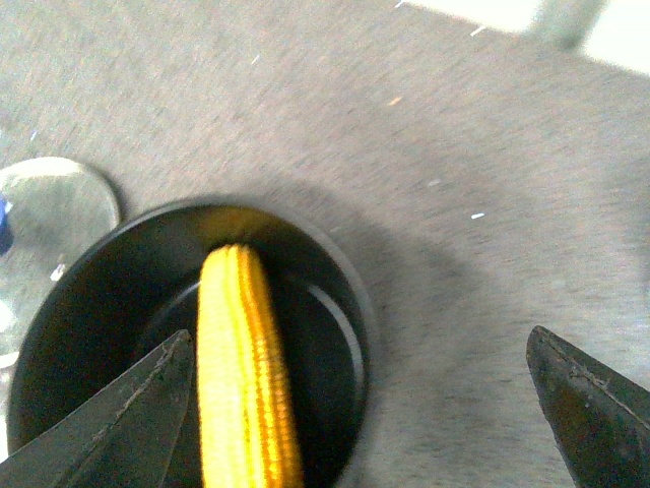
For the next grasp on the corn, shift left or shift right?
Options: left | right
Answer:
left
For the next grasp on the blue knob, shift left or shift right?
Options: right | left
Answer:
left
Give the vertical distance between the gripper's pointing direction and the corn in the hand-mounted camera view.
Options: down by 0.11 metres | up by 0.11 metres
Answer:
down by 0.11 metres
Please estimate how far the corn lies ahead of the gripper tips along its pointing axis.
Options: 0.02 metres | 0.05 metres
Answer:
0.05 metres
